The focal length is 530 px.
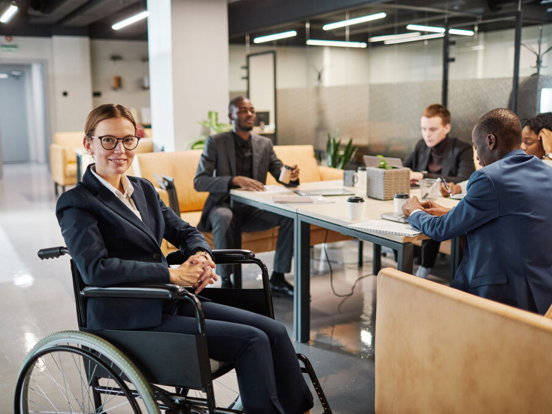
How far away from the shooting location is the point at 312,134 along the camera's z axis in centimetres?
754

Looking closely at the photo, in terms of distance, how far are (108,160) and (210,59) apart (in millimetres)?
4675

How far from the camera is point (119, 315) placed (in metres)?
1.70

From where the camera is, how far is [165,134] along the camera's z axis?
21.0 ft

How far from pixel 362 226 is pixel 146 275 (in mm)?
1126

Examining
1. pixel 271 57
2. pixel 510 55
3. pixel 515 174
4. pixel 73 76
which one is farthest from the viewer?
pixel 73 76

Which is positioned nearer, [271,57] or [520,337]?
[520,337]

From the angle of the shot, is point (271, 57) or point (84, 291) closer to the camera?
point (84, 291)

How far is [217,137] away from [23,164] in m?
11.9

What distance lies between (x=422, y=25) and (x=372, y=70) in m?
0.79

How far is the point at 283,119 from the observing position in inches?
316

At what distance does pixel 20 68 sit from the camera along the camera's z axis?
14.3 metres

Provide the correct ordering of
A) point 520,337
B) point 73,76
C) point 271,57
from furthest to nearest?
1. point 73,76
2. point 271,57
3. point 520,337

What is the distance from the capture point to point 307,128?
25.0ft

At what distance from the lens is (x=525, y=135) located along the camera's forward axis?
3.03 meters

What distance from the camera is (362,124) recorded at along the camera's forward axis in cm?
658

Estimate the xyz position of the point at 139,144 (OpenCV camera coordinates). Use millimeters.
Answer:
(-1641, -751, 6420)

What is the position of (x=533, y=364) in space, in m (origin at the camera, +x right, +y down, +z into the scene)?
(0.68, 0.41, 1.41)

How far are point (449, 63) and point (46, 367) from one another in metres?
4.64

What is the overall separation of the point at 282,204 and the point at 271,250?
946 millimetres

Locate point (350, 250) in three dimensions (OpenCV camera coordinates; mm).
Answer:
(726, 419, 5212)

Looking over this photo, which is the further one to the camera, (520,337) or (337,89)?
(337,89)

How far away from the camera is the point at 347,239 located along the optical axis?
396 cm
